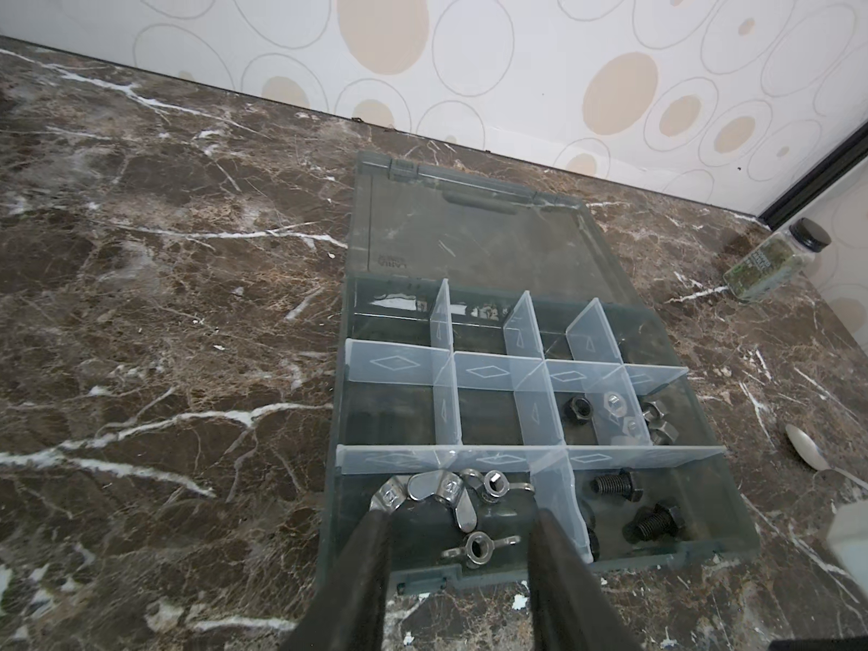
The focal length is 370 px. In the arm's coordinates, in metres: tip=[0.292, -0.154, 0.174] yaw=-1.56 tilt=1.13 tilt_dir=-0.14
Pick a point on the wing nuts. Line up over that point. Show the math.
Wing nuts: pixel (443, 490)
Where the gripper would land: (371, 584)
Gap right in the image ≈ 0.039 m
Gap up in the image ≈ 0.048 m
Image right, in the arm's axes = (cos(yaw), sin(yaw)) = (cos(-1.56), sin(-1.56)) = (0.011, -1.000)
Image up, in the arm's axes = (-sin(yaw), cos(yaw)) = (1.000, 0.011)
Move = gap right × image right + gap up × image up = 0.039 × (0.011, -1.000) + 0.048 × (1.000, 0.011) = (0.048, -0.038) m
New position = tip + move = (0.292, -0.154) + (0.048, -0.038) = (0.340, -0.192) m
Length of the move = √(0.048² + (-0.038)²) = 0.061 m
Lined up before moving (within 0.02 m)? 0.061 ≥ 0.02, so no
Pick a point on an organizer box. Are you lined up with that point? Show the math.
Organizer box: pixel (436, 578)
Where the gripper would land: (371, 584)
Gap right in the image ≈ 0.028 m
Gap up in the image ≈ 0.000 m
Image right, in the arm's axes = (cos(yaw), sin(yaw)) = (cos(-1.56), sin(-1.56)) = (0.011, -1.000)
Image up, in the arm's axes = (-sin(yaw), cos(yaw)) = (1.000, 0.011)
Move = gap right × image right + gap up × image up = 0.028 × (0.011, -1.000) + 0.000 × (1.000, 0.011) = (0.000, -0.028) m
New position = tip + move = (0.292, -0.154) + (0.000, -0.028) = (0.292, -0.182) m
Length of the move = √(0.000² + (-0.028)²) = 0.028 m
Lined up (within 0.02 m)? 0.028 ≥ 0.02, so no
